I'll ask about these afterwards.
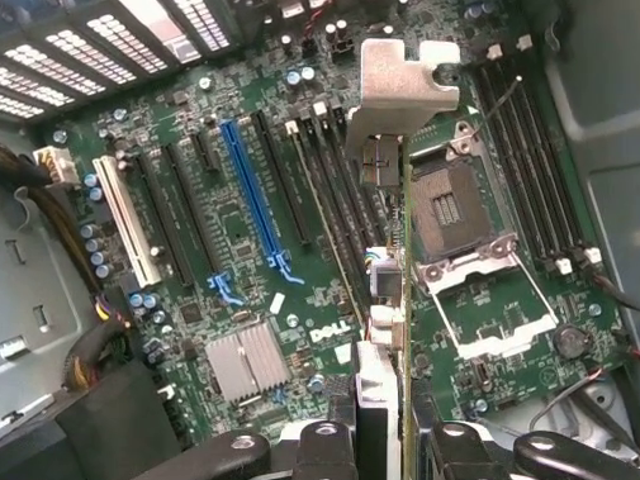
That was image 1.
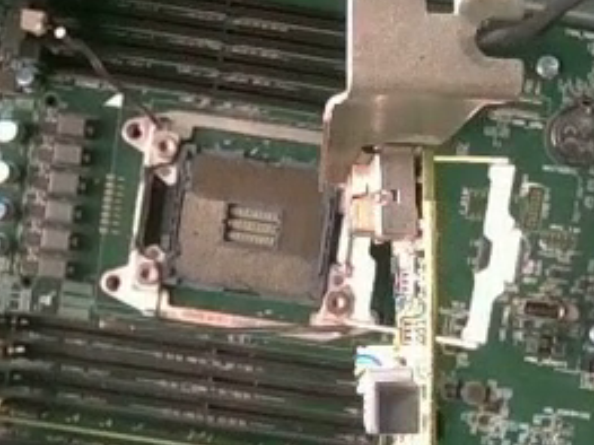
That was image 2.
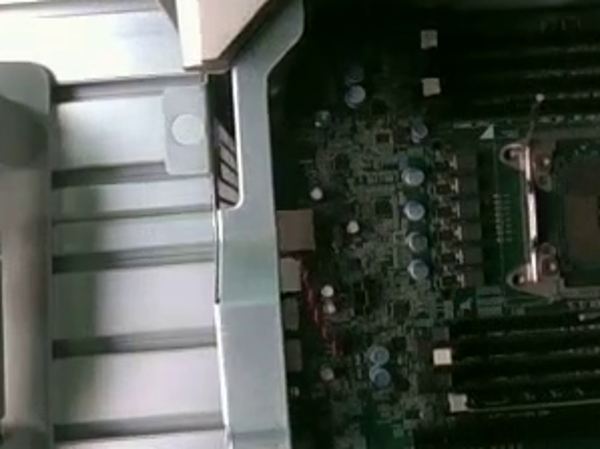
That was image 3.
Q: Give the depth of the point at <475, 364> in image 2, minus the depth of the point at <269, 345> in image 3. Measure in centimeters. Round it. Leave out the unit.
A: 12
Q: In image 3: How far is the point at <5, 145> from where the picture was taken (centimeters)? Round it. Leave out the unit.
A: 34
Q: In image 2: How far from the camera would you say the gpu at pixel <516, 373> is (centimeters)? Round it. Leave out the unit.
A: 32
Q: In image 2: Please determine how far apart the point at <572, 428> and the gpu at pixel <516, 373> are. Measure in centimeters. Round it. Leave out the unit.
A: 3
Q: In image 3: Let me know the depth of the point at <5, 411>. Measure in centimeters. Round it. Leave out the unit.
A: 35
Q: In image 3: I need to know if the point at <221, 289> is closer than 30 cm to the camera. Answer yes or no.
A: Yes.
